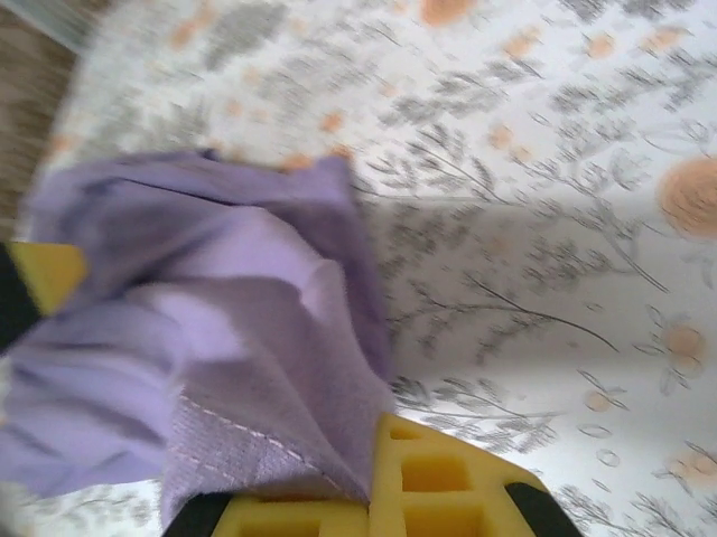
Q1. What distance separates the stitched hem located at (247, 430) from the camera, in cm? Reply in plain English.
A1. From the viewpoint of this photo, the stitched hem located at (247, 430) is 7.0 cm away.

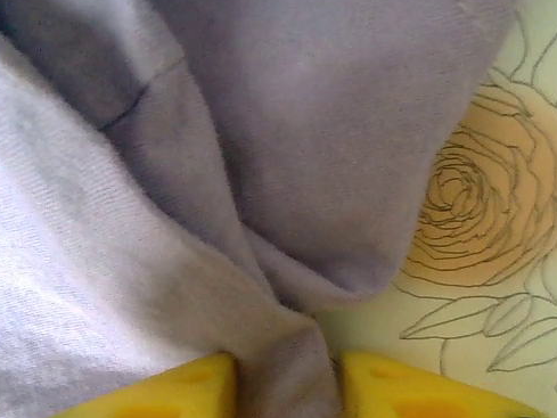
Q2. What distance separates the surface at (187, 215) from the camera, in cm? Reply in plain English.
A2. From the viewpoint of this photo, the surface at (187, 215) is 7.8 cm away.

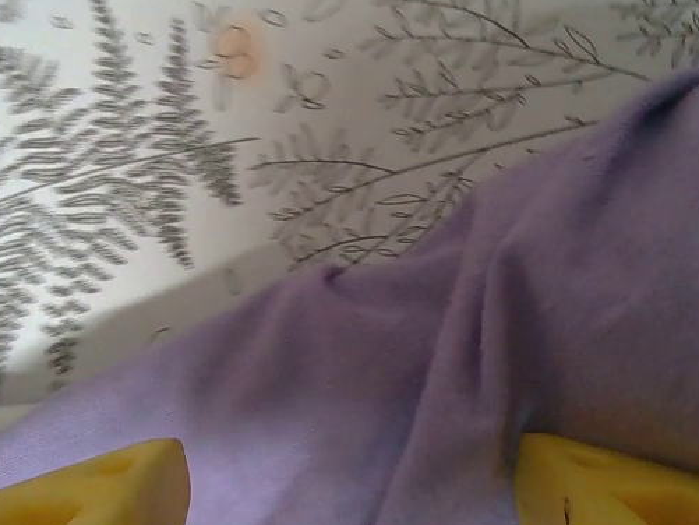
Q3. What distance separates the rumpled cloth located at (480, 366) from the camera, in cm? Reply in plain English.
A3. From the viewpoint of this photo, the rumpled cloth located at (480, 366) is 9.8 cm away.

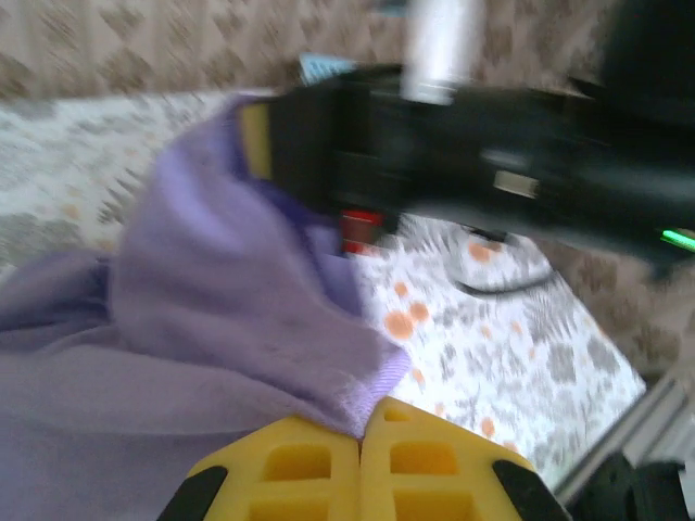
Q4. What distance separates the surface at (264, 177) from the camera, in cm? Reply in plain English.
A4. From the viewpoint of this photo, the surface at (264, 177) is 19.4 cm away.

